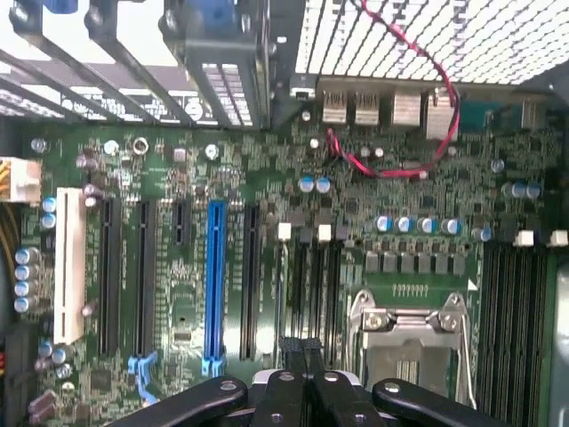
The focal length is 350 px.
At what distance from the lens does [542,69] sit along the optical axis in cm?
15.3

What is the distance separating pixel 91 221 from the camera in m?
0.204

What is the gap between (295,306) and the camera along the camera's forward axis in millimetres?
208

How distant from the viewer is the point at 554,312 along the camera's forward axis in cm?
21.4

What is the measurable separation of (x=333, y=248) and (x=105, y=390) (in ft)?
0.525

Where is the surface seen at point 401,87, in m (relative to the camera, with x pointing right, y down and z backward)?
(0.060, -0.066, -0.177)

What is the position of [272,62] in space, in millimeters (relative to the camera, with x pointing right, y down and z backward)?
(-5, -62, -141)

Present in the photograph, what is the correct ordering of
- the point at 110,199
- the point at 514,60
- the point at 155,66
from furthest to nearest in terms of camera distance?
the point at 110,199, the point at 514,60, the point at 155,66

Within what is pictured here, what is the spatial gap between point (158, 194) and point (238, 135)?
5.8cm

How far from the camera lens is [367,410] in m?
0.080

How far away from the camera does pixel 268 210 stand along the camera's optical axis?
20.7 cm

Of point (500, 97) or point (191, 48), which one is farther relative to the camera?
point (500, 97)

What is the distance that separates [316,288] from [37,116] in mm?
184

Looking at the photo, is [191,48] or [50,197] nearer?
[191,48]

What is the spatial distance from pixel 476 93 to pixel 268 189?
0.405ft

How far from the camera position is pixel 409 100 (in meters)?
0.179

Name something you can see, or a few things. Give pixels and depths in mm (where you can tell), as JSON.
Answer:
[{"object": "green motherboard", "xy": [178, 159], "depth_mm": 203}, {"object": "thin red wire", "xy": [441, 157]}]

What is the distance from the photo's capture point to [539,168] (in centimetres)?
21.2
